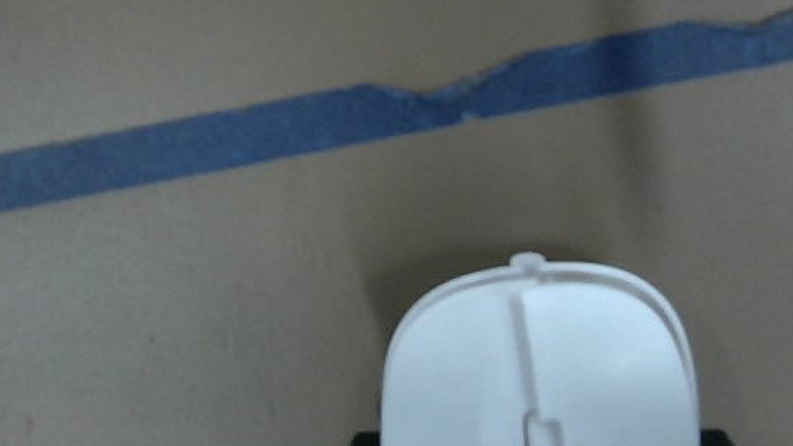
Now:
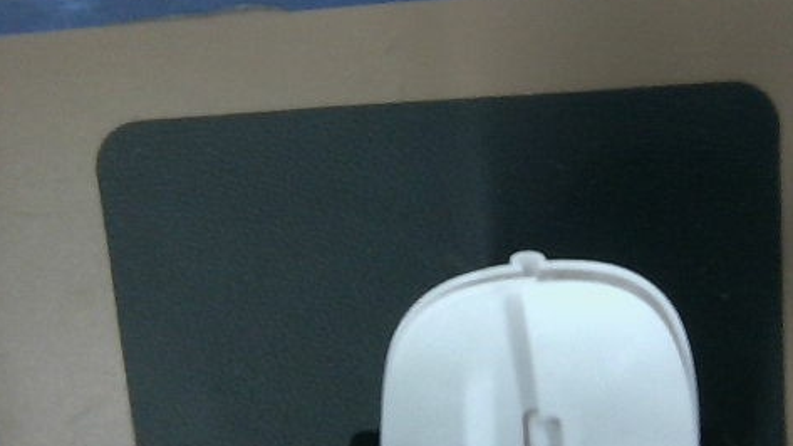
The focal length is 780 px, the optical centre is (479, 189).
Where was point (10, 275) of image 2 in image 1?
out of view
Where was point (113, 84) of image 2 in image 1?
out of view
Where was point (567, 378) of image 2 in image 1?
moved
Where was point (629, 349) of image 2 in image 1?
moved
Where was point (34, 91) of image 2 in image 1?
out of view
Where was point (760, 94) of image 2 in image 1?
out of view
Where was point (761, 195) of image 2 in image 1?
out of view
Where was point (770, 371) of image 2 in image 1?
out of view
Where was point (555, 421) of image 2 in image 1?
moved
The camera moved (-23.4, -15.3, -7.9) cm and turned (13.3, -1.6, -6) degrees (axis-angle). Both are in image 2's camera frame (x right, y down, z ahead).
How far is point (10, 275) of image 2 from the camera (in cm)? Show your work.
Same point in image 1: out of view, so can't triangulate
Depth ≈ 19.2 cm
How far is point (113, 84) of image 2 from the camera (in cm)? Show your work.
Same point in image 1: out of view, so can't triangulate
Depth ≈ 18.6 cm
